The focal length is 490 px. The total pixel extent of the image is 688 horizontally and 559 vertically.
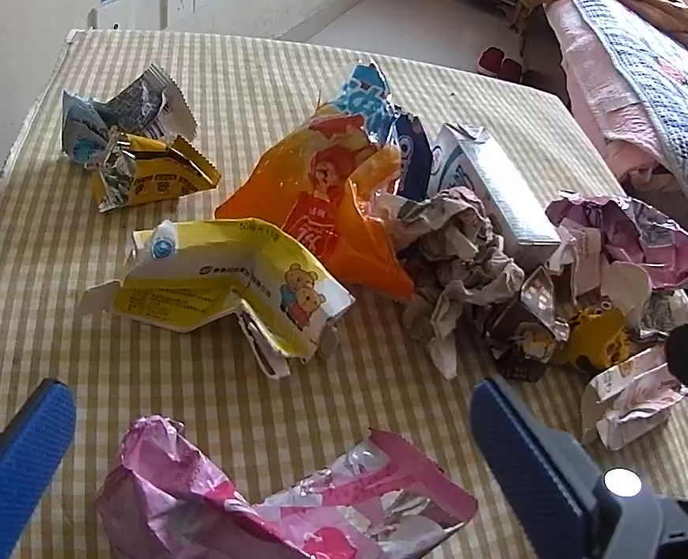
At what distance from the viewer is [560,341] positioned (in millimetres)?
247

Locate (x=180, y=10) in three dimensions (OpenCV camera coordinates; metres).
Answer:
(-0.289, -0.493, 0.758)

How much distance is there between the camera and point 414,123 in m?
0.307

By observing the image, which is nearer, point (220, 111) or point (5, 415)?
point (5, 415)

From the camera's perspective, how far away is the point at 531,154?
0.426 m

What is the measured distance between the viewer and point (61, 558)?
152 mm

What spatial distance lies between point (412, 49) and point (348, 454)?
1692 mm

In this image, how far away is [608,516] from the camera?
0.213ft

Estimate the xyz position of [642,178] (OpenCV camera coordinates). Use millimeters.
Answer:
(357, -109, 488)

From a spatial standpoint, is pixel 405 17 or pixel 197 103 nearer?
pixel 197 103

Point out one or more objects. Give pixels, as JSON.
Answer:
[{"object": "pink wrapper", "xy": [279, 522]}]

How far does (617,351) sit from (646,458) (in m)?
0.074

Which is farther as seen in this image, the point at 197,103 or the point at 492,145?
the point at 197,103

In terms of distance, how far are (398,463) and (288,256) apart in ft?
0.351

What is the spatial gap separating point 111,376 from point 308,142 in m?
0.155

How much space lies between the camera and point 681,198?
0.481 meters

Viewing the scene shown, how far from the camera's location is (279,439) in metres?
0.214

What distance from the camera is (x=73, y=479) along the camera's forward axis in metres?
0.174
